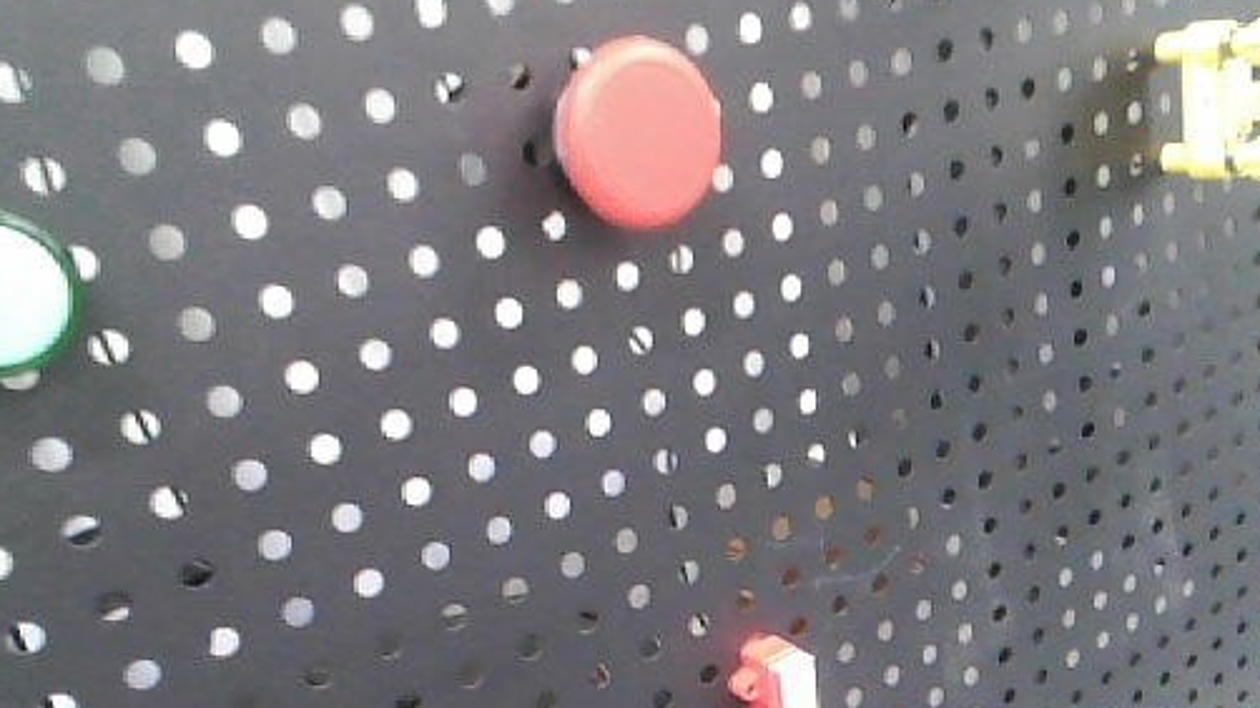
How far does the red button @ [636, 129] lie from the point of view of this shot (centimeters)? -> Around 25.8 cm.
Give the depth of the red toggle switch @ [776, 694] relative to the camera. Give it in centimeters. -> I'd say 32.9 cm.
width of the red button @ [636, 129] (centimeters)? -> It's about 3.7 cm across.
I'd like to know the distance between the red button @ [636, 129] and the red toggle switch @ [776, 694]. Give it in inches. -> Estimated: 5.9 in.
